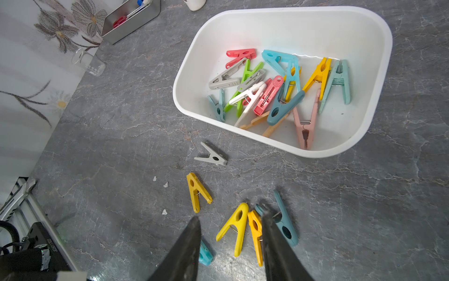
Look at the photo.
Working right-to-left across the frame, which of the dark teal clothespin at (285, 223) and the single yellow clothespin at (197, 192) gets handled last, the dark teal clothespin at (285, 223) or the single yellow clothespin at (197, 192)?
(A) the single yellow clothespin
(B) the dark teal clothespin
(A)
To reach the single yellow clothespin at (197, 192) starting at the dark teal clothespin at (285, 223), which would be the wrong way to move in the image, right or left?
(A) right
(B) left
(A)
